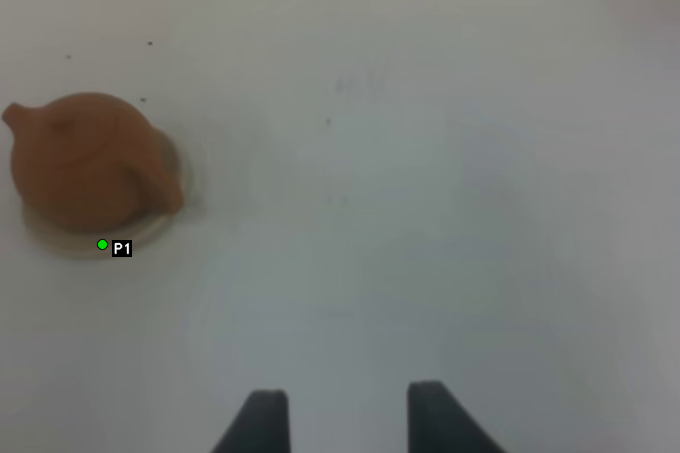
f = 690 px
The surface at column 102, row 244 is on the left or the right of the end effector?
left

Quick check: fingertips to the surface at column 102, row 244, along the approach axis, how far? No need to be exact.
approx. 298 millimetres

